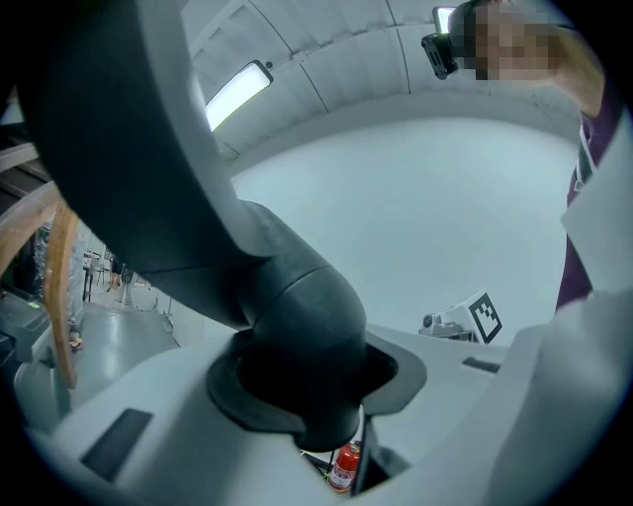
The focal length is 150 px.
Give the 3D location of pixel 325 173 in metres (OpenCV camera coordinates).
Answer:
(0.061, -0.513, 0.915)

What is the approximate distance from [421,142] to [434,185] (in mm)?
335

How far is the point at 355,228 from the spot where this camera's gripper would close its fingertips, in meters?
0.667

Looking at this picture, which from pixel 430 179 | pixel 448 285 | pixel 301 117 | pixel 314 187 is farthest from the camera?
pixel 301 117

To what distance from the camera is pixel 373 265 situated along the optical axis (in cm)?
64.3

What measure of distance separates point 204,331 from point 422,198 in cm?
190.3

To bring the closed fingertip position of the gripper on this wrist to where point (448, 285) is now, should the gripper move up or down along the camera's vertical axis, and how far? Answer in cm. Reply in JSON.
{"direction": "down", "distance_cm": 8.6}

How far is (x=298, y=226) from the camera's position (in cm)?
89.3

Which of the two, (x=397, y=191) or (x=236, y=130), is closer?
(x=397, y=191)

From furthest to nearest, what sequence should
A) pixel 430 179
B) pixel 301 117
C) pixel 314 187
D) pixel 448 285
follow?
pixel 301 117, pixel 314 187, pixel 430 179, pixel 448 285

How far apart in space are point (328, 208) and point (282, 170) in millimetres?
632

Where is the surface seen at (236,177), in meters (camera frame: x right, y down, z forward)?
(-0.911, -0.847, 1.489)

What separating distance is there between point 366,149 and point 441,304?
0.954 meters

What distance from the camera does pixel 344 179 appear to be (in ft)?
2.745

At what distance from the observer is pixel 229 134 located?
1.347m

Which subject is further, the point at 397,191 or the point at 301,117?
the point at 301,117

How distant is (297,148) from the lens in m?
1.135

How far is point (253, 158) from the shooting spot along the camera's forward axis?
145.1cm

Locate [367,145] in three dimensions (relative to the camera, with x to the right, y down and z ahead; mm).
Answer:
(332, -690, 828)

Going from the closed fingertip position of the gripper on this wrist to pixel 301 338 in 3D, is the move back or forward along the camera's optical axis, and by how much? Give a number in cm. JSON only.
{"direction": "back", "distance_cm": 5.9}

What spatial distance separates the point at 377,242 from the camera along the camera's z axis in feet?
2.177

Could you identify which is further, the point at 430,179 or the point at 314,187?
the point at 314,187

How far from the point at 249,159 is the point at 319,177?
44.77 inches

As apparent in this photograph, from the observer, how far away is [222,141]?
1.430 meters

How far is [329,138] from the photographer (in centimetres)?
99.5

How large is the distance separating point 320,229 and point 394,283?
18.08 inches

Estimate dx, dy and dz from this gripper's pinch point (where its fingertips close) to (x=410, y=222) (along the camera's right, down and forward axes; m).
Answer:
(0.427, -0.185, 0.507)
